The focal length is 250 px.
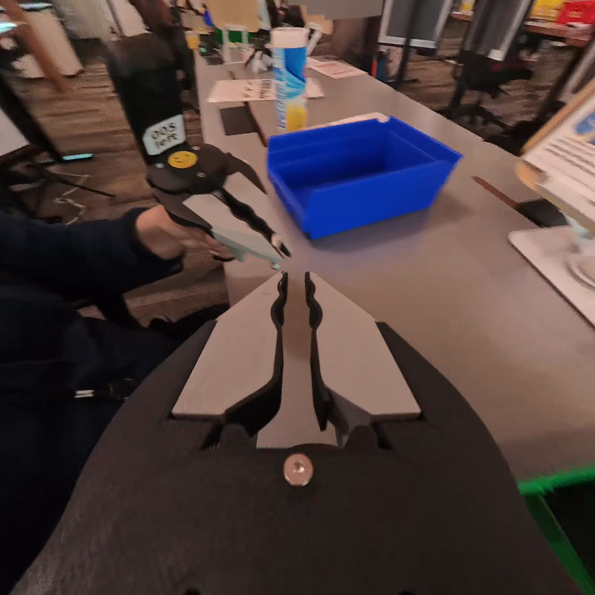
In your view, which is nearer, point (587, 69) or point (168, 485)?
point (168, 485)

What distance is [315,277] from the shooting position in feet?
0.409

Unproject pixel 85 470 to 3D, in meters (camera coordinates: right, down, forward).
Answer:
(-0.045, 0.037, 0.053)

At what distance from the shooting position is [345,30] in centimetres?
147.2

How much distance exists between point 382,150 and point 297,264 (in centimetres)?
38.2

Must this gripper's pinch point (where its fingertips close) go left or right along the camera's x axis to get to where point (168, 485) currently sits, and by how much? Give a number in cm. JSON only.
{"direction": "left", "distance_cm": 2.4}

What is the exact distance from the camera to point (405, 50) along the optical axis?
3.418 ft

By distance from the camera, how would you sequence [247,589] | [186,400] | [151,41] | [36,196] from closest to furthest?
[247,589]
[186,400]
[151,41]
[36,196]

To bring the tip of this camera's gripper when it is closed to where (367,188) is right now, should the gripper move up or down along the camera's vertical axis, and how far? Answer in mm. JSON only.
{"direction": "up", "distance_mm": 158}

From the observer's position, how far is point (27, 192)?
1966mm

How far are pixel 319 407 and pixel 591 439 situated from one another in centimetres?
36.7

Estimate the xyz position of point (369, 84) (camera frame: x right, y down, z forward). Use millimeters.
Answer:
(304, -894, 1047)

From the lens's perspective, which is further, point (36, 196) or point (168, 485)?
point (36, 196)

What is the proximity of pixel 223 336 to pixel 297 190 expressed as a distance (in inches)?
20.96

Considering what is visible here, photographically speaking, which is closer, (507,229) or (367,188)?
(367,188)

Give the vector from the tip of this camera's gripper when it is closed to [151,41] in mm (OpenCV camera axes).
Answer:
(-101, -163, 20)

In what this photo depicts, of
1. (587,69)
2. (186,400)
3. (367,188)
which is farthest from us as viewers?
(587,69)

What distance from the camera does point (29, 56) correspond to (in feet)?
12.474

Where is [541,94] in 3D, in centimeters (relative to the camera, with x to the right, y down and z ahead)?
(313.0, -261.3, 320.6)

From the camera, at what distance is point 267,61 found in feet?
3.940

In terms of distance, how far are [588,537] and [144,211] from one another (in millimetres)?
540

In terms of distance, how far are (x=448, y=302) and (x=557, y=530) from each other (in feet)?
0.805

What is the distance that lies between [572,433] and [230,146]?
0.867m

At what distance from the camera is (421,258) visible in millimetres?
422

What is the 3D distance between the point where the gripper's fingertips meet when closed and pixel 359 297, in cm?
24.1

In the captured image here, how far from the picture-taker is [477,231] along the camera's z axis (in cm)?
46.2

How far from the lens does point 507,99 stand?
122.46 inches
